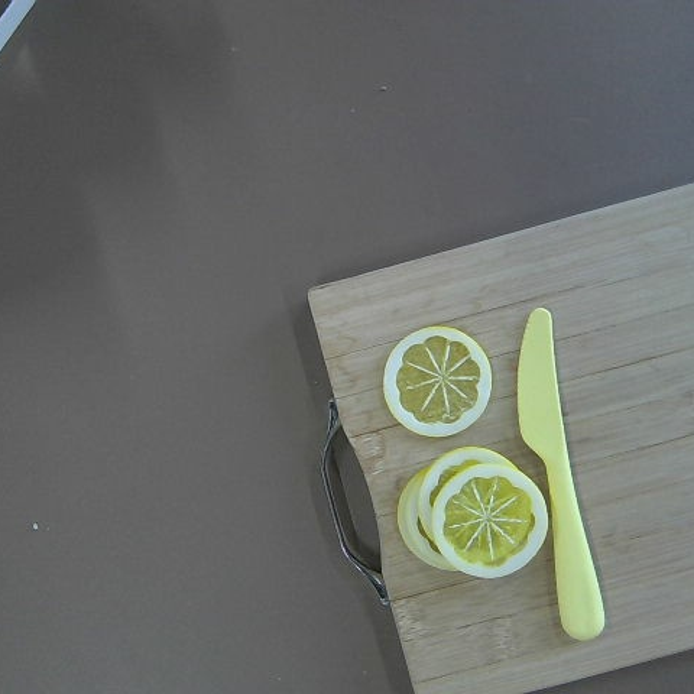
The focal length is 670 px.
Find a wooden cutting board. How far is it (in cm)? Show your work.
Location: (687, 360)
Edge pixels: (552, 222), (669, 652)
Span in the image = sqrt((669 - 552)^2 + (652 - 222)^2) = 446 px
True span ≈ 23.6 cm
Depth = focal length * true span / span in the image = 670 * 23.6 / 446 = 35.5 cm
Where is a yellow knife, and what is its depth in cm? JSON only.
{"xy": [557, 479], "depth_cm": 35.2}
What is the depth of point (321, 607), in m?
0.371
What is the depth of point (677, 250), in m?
0.363
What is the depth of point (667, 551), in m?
0.354
